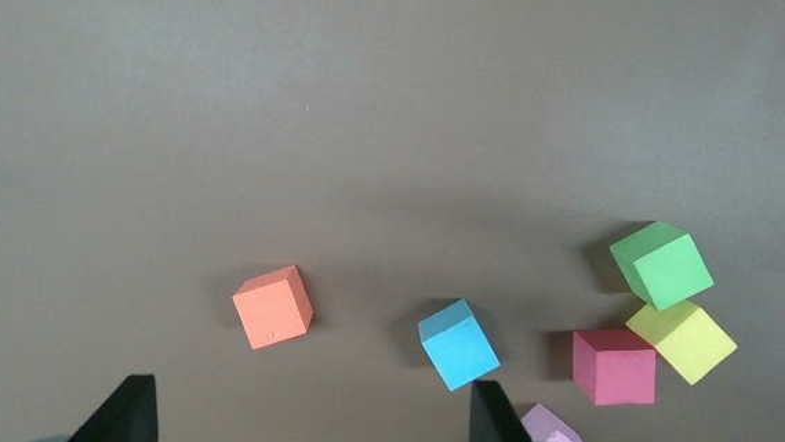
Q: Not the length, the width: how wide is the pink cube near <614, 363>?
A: about 8.1 cm
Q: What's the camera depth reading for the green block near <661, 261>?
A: about 52.5 cm
